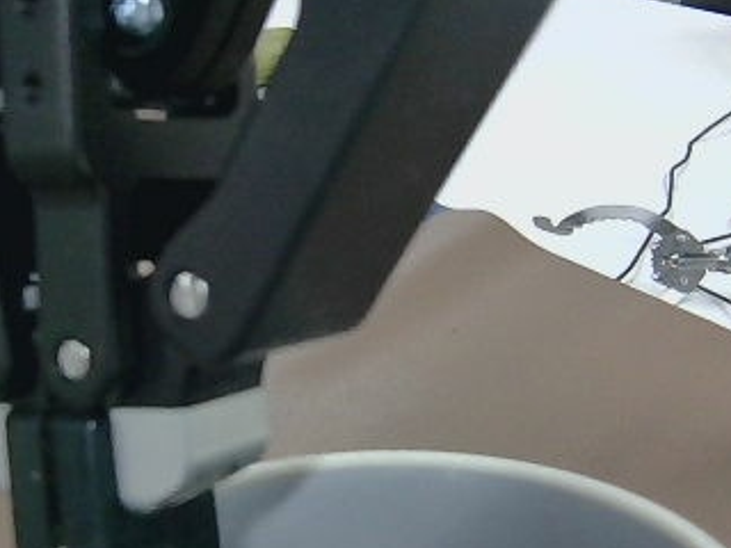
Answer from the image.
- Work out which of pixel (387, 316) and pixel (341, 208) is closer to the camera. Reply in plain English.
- Pretty sure it's pixel (341, 208).
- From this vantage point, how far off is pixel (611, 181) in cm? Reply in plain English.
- Approximately 108.7 centimetres.
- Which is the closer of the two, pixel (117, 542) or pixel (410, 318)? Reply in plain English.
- It looks like pixel (117, 542) is nearer.
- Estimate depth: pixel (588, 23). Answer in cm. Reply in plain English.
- I'd estimate 143.1 centimetres.
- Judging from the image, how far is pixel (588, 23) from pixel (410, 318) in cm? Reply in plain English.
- Just about 81.9 centimetres.
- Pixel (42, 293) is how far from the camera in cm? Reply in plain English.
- 13.3 centimetres or so.
